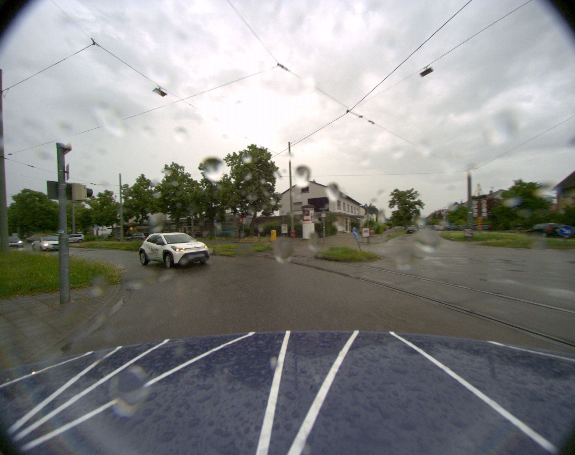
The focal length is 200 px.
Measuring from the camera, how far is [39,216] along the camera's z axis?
166 feet

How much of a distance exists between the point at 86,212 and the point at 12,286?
2300 inches

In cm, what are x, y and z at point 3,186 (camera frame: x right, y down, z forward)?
(-1721, -261, 1218)

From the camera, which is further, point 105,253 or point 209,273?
point 105,253

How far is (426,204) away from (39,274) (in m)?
70.9

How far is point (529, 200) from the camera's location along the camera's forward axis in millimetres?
33185

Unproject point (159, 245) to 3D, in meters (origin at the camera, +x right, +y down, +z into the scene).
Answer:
(-5.61, 0.68, 8.76)

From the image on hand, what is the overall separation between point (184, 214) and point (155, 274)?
89.6ft

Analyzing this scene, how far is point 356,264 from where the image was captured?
8.66m

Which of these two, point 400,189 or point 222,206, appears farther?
point 400,189

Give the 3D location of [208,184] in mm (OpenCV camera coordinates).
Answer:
(-12129, -6832, 30442)

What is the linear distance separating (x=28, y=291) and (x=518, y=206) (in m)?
55.1

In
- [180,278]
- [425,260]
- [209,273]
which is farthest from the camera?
[425,260]

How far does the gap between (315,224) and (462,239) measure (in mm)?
15469

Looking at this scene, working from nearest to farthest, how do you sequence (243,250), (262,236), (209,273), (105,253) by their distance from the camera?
(209,273)
(243,250)
(105,253)
(262,236)

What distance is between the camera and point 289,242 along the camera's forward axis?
2239cm

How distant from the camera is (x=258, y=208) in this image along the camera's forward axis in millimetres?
25370

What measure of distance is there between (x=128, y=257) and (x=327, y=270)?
43.8 ft

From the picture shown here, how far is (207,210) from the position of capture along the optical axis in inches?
1149

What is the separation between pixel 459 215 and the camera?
6969cm

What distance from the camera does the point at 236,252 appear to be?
13.5 meters

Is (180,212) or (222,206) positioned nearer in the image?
(222,206)

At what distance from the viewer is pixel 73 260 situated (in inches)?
338
